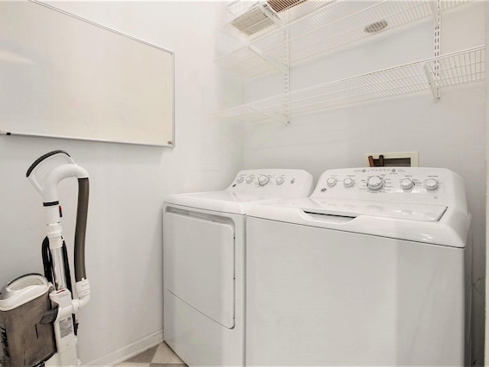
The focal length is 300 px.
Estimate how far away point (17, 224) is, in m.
1.304
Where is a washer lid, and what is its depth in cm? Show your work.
Pixel: (374, 208)
Endpoints: (301, 205), (444, 212)
Size in pixels = √((444 − 301)² + (212 − 205)²) = 143 px
Actual size ≈ 52.5 cm
Distance from the camera = focal length × actual size / size in pixels = 300 × 52.5 / 143 = 110.1 cm
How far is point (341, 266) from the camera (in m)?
1.003
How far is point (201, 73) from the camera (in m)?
2.008
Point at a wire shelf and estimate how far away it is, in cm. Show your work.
Pixel: (369, 87)
Endpoints: (219, 115), (483, 61)
Size in pixels = √((483 − 219)² + (115 − 61)²) = 269 px
Actual size ≈ 133.5 cm
Distance from the camera = focal length × actual size / size in pixels = 300 × 133.5 / 269 = 148.9 cm
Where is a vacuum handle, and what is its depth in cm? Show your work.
Pixel: (41, 161)
Endpoints: (28, 179), (64, 151)
Size in pixels = √((64 − 28)² + (179 − 151)²) = 46 px
Actual size ≈ 18.3 cm
Distance from the camera = focal length × actual size / size in pixels = 300 × 18.3 / 46 = 119.3 cm
